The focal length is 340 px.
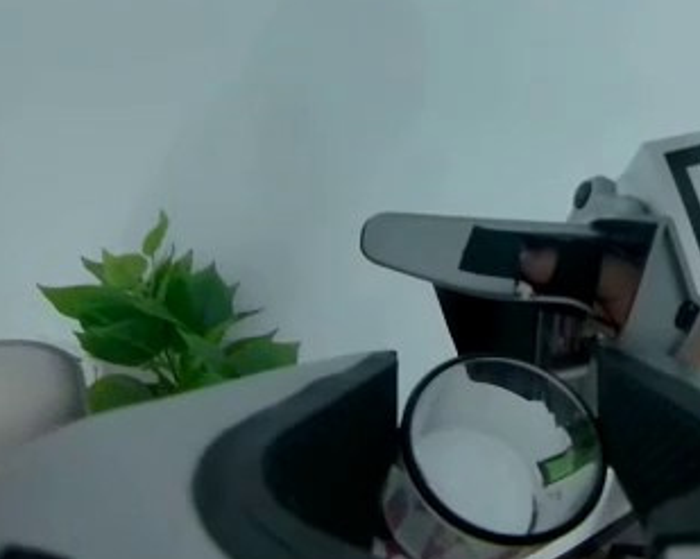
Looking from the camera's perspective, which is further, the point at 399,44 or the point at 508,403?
the point at 399,44

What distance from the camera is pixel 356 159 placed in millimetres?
424

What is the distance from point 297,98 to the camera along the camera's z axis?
393mm

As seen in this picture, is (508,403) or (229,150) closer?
(508,403)

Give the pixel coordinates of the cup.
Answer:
(488, 476)

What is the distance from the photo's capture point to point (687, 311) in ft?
0.295

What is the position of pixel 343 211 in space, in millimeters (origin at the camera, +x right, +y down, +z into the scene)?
(-10, -84, 440)

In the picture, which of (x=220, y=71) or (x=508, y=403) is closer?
(x=508, y=403)

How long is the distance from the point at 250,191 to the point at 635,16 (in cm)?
83.6

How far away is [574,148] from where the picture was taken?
47.0cm

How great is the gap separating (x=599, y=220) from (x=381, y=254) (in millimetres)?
100

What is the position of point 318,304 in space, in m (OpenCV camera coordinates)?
(-0.040, 0.032, 0.467)

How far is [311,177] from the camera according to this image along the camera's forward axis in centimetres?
42.1

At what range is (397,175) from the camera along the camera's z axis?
43.9 centimetres

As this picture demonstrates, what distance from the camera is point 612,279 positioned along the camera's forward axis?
0.385 ft

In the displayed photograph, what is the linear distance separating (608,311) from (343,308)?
0.373 metres

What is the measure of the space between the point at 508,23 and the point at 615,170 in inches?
14.26

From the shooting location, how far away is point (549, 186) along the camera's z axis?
1.578 feet
